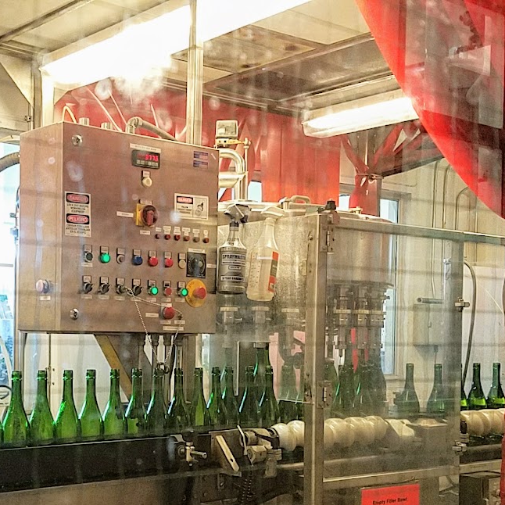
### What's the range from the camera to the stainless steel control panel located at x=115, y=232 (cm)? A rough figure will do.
approx. 308 centimetres

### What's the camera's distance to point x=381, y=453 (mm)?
approx. 3366 millimetres

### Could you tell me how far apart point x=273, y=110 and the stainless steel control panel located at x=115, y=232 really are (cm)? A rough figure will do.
approx. 133 centimetres

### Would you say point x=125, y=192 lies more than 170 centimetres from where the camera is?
yes

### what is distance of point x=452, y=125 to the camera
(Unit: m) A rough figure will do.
approx. 3.23 metres

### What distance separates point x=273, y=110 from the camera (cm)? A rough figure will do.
approx. 413 centimetres

